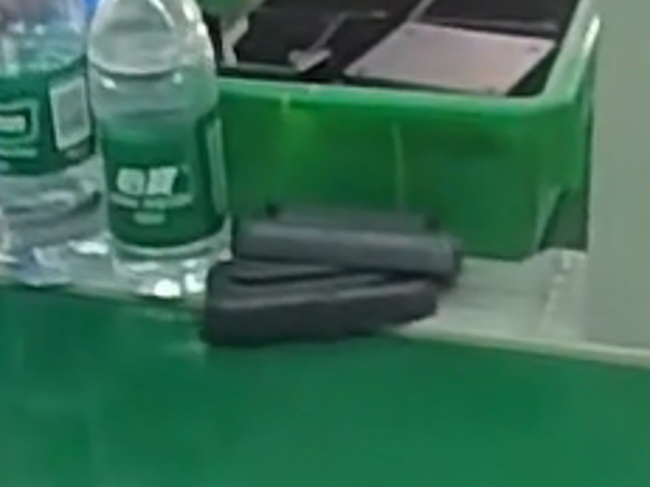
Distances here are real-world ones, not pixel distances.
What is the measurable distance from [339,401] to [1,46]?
251 mm

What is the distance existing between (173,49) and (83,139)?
0.226 ft

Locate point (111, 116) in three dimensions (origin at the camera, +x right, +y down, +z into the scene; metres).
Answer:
(-0.102, -0.061, 0.765)

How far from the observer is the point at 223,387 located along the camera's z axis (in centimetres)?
82.6

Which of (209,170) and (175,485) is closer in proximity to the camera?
(209,170)

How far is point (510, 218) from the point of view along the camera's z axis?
81.7 cm

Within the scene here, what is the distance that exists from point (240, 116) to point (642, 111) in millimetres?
201

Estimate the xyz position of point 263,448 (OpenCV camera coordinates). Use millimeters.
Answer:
(-33, 109, 851)

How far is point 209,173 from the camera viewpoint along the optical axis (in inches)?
30.81

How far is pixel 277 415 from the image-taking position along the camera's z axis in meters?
0.839

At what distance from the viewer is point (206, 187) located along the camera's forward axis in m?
0.780

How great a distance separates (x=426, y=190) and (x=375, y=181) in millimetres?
29

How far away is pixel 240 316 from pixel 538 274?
14.6 cm

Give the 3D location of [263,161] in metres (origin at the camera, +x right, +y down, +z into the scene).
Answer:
(-0.031, -0.041, 0.806)

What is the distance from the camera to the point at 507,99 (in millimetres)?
788

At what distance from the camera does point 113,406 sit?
2.805 feet

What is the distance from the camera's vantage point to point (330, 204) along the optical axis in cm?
82.3

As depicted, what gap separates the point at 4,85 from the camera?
76.7cm

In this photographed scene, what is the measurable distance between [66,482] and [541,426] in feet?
0.864
